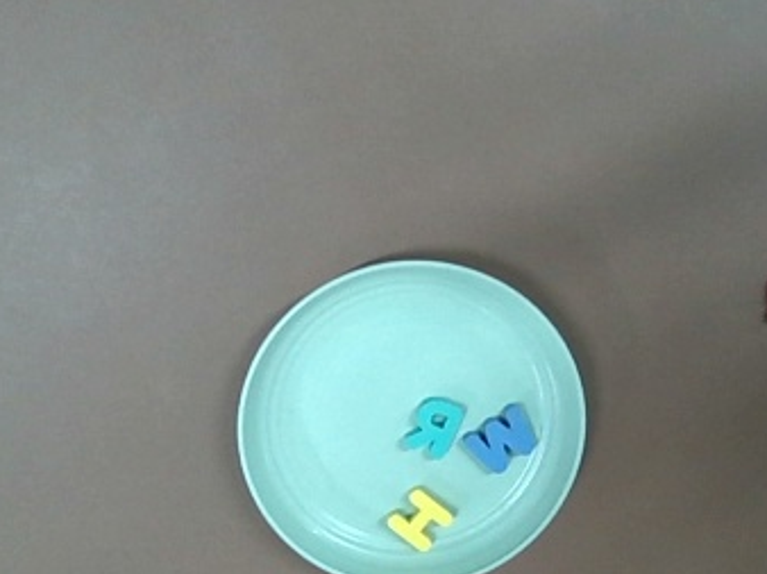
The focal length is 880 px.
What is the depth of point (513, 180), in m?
0.50
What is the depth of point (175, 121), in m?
0.47
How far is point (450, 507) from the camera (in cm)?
54.1
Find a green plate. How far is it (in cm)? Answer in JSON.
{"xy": [391, 336], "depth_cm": 51.0}
